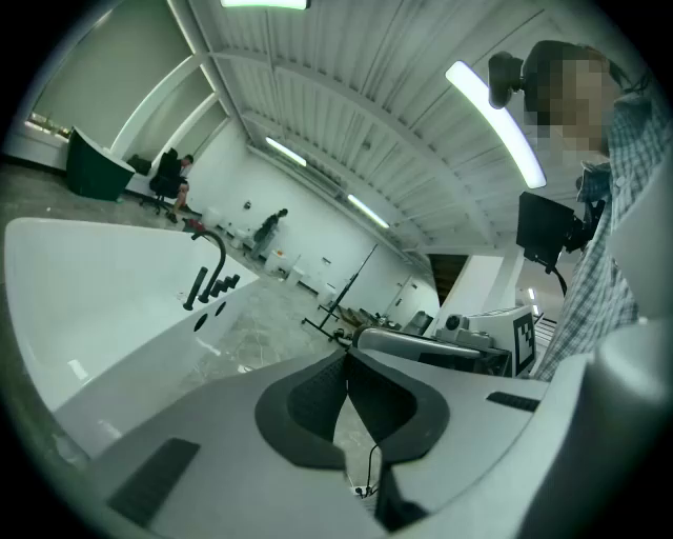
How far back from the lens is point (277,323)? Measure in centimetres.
In this image, the depth of point (277,323) is roughly 208.8 centimetres.
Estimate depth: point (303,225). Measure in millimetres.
Seen from the camera, point (303,225) lies at a depth of 4739 millimetres.
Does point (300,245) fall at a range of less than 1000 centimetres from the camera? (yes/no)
Yes
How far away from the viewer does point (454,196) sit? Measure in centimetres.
The z-distance from the camera to point (454,196) is 179.8 centimetres.
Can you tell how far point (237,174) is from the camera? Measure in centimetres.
From where the picture was taken, point (237,174) is about 415.6 centimetres away.
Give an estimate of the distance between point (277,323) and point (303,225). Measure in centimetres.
The actual distance between point (277,323) and point (303,225) is close to 339.4 centimetres.
